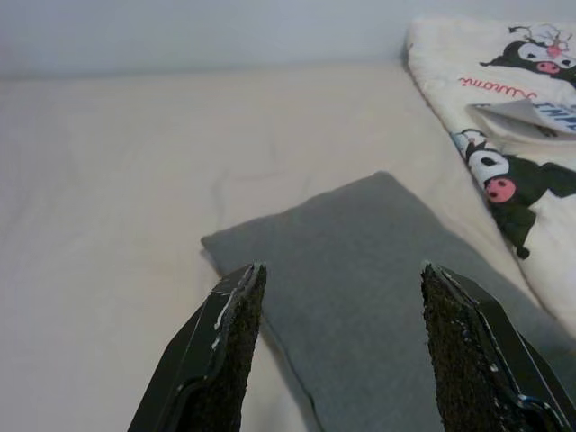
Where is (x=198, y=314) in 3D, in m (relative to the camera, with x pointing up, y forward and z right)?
(-0.022, 0.082, -0.020)

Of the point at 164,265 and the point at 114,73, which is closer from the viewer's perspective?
the point at 164,265

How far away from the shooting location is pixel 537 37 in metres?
0.86

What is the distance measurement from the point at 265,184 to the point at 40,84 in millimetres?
636

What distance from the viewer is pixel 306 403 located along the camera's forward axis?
37.0cm

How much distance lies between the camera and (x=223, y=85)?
32.64 inches

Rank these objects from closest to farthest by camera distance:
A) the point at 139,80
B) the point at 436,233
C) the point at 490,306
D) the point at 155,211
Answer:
the point at 490,306 → the point at 436,233 → the point at 155,211 → the point at 139,80

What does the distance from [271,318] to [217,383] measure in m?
0.32

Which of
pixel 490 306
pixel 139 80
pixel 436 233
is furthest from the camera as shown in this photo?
pixel 139 80

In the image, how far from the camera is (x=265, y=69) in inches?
34.32

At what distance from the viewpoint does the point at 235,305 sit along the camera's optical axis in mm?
85

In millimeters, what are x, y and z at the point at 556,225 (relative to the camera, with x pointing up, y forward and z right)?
(-14, 493, 362)

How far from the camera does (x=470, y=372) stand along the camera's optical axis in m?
0.08

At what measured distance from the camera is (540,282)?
1.504 feet

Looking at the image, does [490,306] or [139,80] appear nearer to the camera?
[490,306]

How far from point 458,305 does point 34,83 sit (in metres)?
1.03

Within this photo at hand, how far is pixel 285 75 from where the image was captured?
860mm

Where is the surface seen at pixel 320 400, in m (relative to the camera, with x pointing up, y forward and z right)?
(-0.163, 0.319, 0.027)

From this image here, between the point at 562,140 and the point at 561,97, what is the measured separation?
171 millimetres

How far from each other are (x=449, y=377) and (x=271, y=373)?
33.3cm

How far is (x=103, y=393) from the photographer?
0.37 metres

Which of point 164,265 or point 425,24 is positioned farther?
point 425,24

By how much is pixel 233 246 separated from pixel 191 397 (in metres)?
0.38
